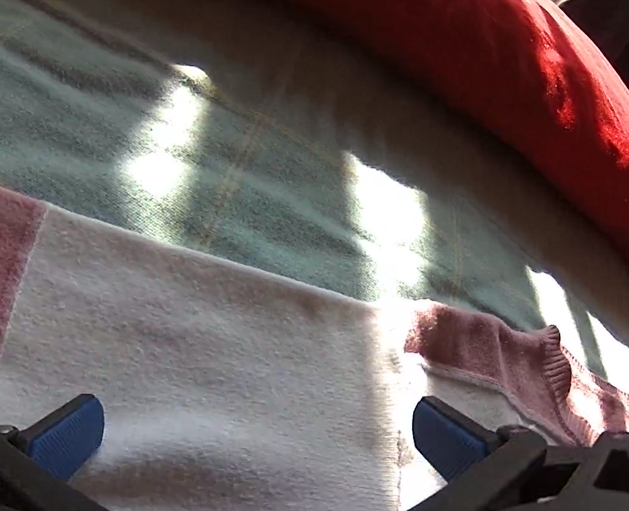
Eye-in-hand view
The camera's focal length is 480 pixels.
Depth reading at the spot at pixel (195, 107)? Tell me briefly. Estimated at 263mm.
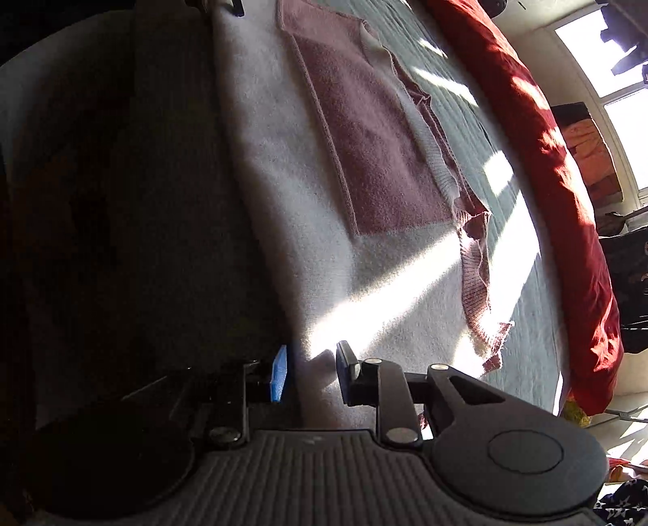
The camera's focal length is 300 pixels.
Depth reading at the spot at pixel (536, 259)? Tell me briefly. Estimated at 499mm.
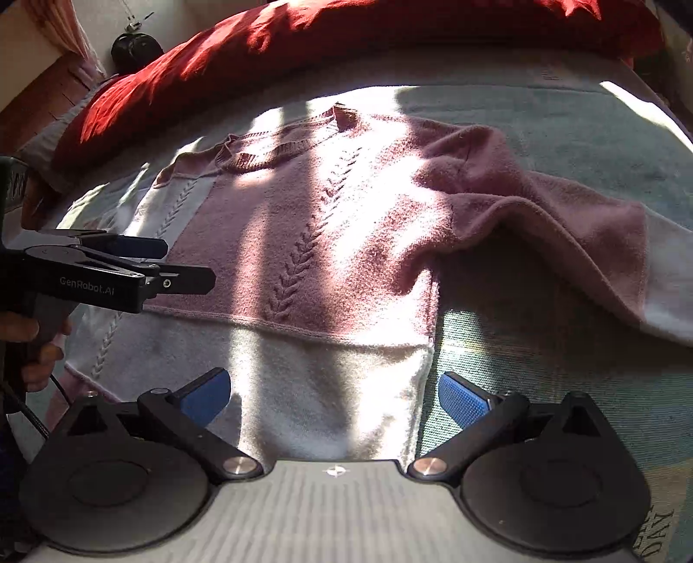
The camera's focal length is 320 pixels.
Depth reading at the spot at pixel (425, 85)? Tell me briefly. Estimated at 354mm.
